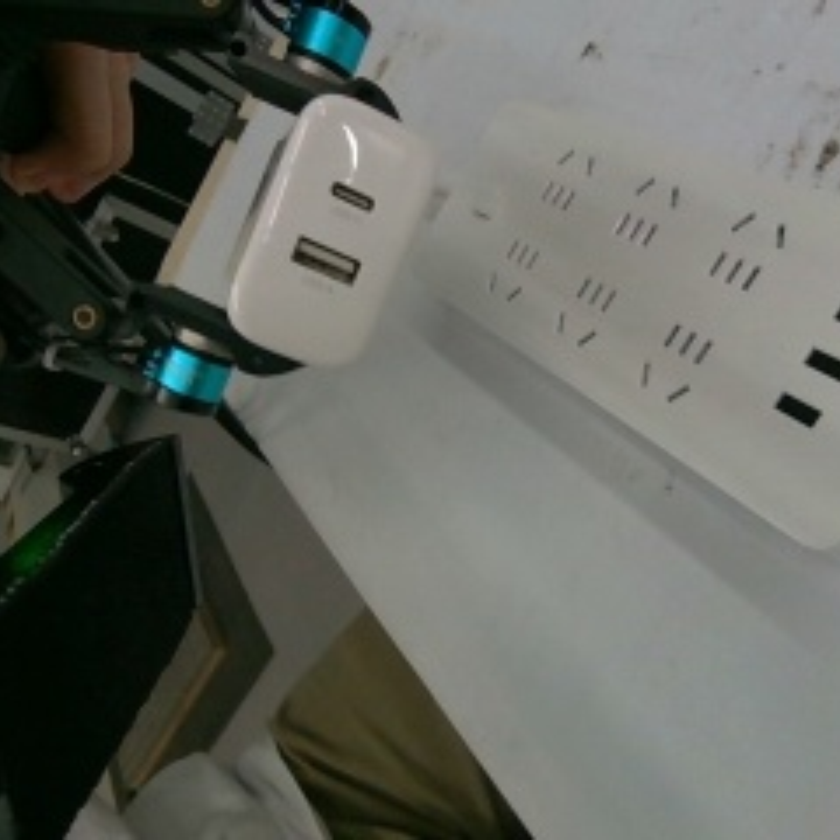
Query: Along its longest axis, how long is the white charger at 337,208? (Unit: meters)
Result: close to 0.046 m
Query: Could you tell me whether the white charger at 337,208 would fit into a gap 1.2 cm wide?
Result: No
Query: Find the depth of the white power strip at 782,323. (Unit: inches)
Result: Around 8.3 in.
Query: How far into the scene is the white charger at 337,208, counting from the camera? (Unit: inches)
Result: 5.3 in from the camera.
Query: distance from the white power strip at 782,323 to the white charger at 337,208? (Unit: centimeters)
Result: Close to 13.5 cm.
